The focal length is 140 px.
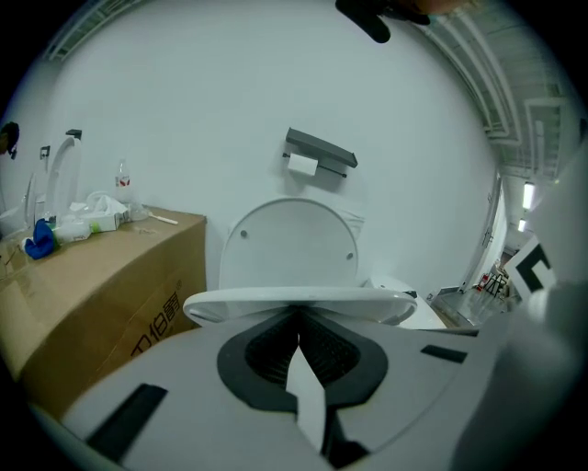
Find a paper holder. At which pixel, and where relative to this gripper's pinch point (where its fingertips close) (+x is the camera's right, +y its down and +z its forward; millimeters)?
(316, 152), offset (66, -360, 345)

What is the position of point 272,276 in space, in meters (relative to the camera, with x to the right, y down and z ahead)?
(-0.058, 0.099, 0.334)

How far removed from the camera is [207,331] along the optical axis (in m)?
0.062

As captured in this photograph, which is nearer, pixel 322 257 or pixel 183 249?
pixel 322 257

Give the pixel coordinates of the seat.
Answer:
(299, 301)

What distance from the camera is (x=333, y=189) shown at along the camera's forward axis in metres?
0.594

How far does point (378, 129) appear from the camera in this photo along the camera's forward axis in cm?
51.4

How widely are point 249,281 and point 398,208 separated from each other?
826 mm

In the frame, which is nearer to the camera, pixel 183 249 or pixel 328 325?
pixel 328 325

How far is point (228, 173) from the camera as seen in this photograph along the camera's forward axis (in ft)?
1.659

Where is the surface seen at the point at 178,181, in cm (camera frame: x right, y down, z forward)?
(-51.1, -24.0, 47.5)

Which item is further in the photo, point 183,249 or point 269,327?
point 183,249

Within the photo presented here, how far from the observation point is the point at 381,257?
76.3 centimetres

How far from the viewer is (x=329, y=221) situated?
328 mm

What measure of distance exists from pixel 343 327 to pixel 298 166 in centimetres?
51.2

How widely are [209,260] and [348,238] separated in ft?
2.085

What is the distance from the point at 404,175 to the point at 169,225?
43.62 inches

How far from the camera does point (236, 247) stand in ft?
1.004

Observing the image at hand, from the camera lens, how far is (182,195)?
1.634ft
